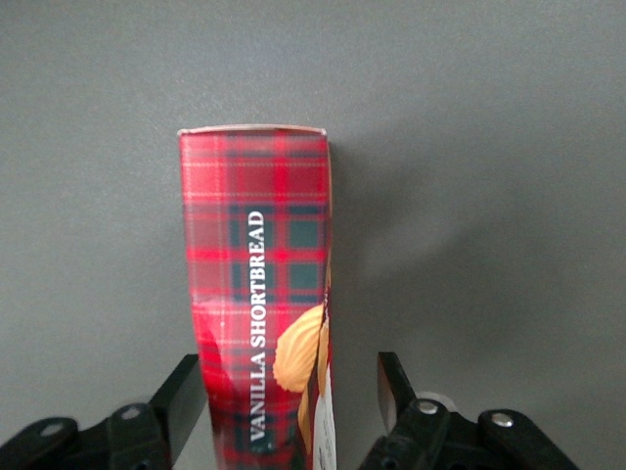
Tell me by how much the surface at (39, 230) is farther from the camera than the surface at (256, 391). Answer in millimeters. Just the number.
95
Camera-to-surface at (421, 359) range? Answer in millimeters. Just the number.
223
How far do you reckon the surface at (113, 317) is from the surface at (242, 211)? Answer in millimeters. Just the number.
160
